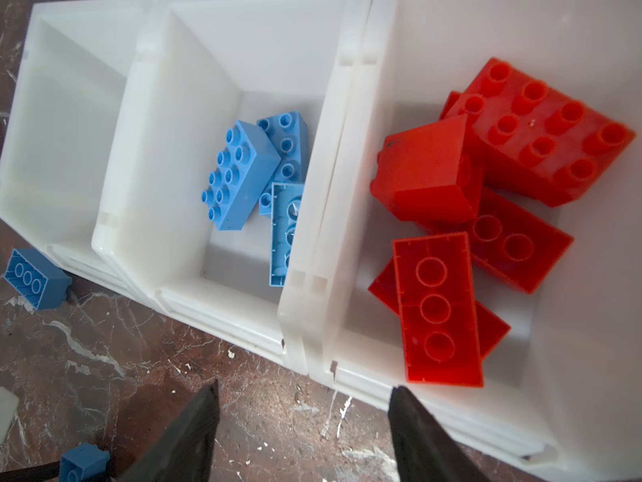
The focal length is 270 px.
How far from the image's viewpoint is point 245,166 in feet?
0.528

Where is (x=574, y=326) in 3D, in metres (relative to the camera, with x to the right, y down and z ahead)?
(0.111, 0.035, 0.128)

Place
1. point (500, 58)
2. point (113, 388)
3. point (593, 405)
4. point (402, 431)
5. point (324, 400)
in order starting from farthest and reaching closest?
point (113, 388) > point (324, 400) > point (500, 58) > point (593, 405) > point (402, 431)

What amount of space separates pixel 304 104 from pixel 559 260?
0.580 ft

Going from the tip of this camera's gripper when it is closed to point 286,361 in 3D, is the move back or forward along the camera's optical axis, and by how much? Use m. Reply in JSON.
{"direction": "forward", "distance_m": 0.060}

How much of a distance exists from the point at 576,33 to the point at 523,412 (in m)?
0.150

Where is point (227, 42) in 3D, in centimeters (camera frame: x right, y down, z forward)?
(-5.6, -11.0, 15.8)

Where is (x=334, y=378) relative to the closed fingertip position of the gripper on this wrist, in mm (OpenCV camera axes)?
(15, 17, 51)

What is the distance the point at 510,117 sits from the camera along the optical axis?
0.124 m

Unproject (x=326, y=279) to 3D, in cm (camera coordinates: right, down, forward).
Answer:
(0.2, 1.5, 11.0)

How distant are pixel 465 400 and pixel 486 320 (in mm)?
37

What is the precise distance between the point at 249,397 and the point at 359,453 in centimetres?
8.4

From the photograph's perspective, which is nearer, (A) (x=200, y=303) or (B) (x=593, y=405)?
(B) (x=593, y=405)

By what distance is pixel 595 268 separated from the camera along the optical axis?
0.124m

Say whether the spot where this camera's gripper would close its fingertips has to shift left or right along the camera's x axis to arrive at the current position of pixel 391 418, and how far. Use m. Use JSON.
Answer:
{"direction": "right", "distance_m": 0.032}

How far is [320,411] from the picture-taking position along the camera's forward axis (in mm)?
186

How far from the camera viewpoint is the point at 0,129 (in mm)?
309

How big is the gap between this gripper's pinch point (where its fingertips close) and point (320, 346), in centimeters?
2.7

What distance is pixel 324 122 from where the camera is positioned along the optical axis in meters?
0.116

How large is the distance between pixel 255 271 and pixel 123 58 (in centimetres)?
18.9

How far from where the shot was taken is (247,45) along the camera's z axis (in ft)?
0.520

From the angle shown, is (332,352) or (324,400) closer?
(332,352)

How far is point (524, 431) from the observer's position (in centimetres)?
12.1

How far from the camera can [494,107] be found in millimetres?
129

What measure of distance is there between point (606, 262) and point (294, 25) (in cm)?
17.0

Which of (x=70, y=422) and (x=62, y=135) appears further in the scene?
(x=70, y=422)

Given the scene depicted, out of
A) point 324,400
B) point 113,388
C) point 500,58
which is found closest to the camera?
point 500,58
